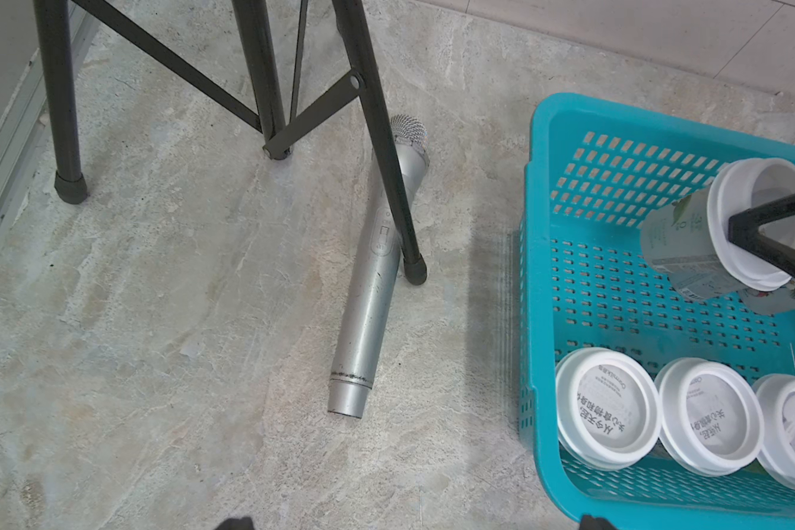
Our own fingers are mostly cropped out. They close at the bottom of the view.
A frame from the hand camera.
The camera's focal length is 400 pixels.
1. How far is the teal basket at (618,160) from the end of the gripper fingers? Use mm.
Approximately 305 mm.
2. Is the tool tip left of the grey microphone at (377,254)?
No.
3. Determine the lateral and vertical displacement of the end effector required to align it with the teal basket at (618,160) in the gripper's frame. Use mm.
Right by 154 mm, up by 40 mm.
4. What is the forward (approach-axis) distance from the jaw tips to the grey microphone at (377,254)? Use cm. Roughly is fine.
Approximately 22 cm.
